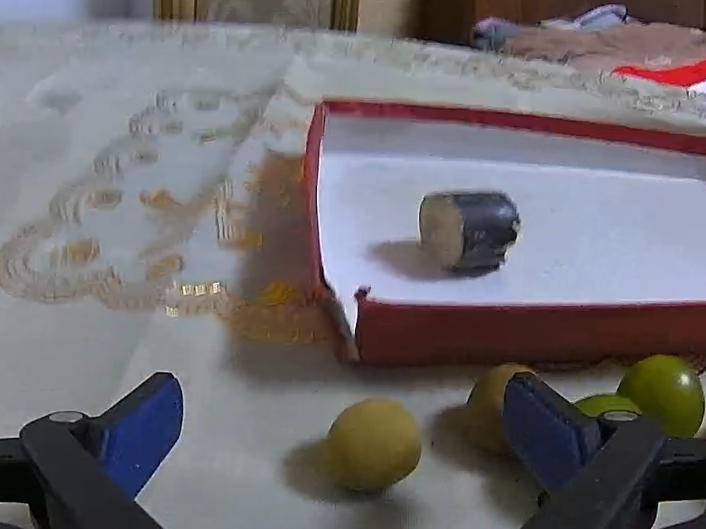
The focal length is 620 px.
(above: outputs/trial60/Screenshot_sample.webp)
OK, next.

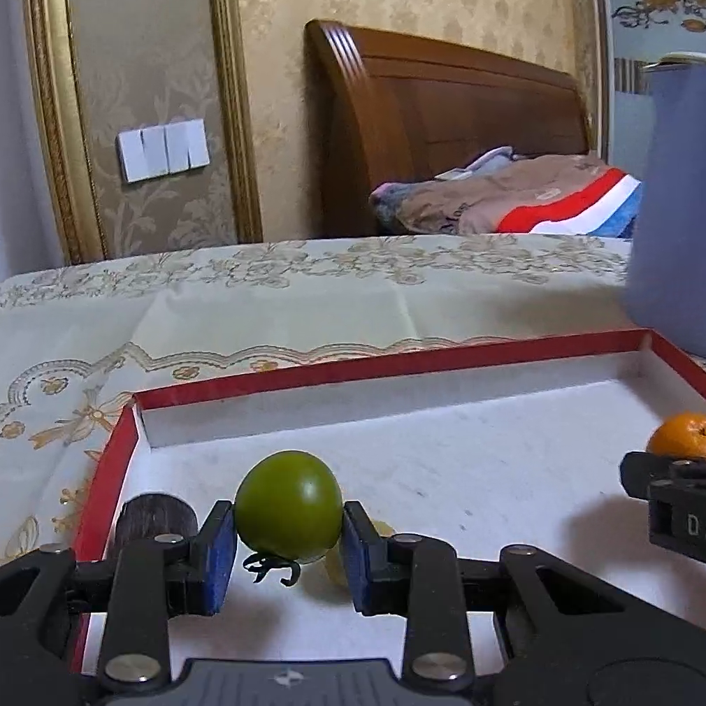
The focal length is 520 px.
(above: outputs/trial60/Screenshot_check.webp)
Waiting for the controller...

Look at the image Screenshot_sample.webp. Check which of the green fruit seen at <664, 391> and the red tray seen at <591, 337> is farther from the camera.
The red tray is further away.

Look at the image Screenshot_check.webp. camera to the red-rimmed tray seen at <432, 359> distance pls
The depth is 26.9 cm.

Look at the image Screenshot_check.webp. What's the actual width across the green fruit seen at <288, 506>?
Approximately 3.2 cm.

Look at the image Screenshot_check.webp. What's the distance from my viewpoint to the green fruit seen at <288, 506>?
Its depth is about 13.7 cm.

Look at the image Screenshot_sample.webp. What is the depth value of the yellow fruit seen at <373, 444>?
16.4 cm from the camera.

